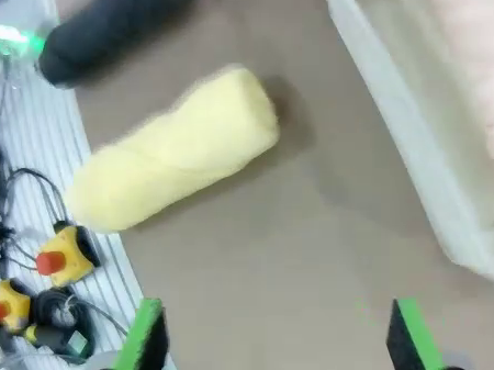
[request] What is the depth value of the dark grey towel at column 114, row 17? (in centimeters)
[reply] About 34.2 centimeters.
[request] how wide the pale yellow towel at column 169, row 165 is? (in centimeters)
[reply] About 8.0 centimeters.
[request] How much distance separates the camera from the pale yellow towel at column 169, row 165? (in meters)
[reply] About 0.332 meters.
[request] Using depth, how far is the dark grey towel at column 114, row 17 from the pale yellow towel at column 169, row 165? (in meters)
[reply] About 0.172 meters.
